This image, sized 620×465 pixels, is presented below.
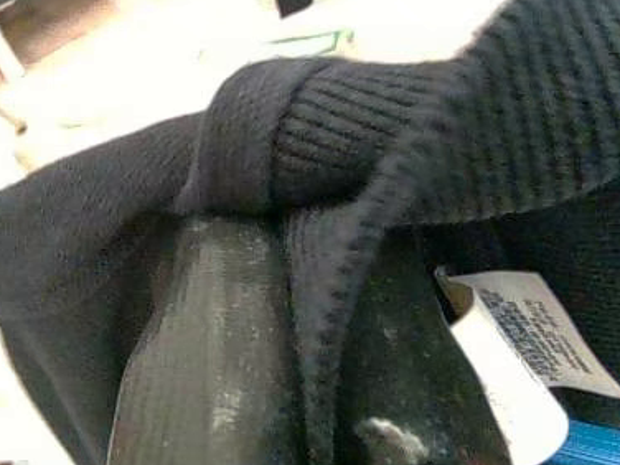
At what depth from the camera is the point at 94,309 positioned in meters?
0.105

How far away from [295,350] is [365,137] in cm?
2.1

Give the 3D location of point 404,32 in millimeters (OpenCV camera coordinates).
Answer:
(165, -352, 1183)

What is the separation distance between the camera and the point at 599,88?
6.8 cm

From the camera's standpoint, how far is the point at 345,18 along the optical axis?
1235mm

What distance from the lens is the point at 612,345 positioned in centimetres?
11.2

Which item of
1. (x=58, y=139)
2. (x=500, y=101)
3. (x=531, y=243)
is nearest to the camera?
(x=500, y=101)

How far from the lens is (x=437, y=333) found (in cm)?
6.8

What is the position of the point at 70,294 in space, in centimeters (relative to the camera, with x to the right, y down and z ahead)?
(-3.7, 0.9, 10.0)

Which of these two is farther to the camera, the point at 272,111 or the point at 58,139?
the point at 58,139

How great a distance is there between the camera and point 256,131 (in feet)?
0.229

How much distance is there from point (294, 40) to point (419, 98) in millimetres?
1215

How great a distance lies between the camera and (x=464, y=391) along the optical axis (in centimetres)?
6.5

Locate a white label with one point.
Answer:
(515, 352)

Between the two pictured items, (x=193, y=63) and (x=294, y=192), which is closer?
(x=294, y=192)

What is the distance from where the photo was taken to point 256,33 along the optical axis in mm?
1272

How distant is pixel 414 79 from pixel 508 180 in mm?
13
